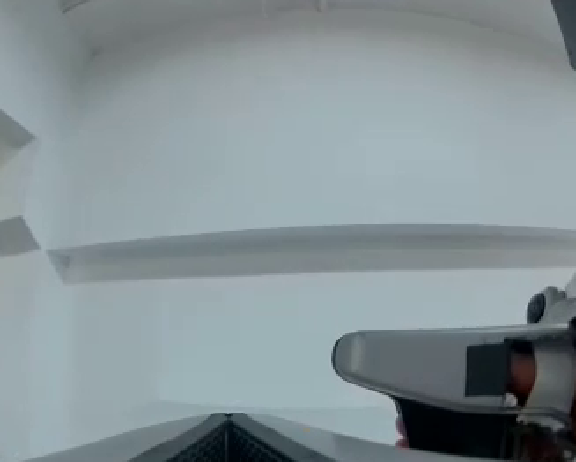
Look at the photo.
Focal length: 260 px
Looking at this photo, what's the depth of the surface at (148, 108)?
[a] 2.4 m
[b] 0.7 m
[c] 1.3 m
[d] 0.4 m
c
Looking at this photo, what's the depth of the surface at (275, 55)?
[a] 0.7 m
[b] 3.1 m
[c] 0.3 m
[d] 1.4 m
d
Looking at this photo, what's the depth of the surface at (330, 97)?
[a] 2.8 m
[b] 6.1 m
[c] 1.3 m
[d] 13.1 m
c
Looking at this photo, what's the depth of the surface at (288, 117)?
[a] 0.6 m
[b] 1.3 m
b
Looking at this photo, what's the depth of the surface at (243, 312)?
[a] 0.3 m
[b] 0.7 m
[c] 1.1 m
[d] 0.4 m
c
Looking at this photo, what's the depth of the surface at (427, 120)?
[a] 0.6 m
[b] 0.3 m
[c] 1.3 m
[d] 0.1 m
c
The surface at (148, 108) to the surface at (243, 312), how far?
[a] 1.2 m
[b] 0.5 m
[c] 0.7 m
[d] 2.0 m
a
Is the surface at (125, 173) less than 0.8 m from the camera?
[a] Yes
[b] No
b
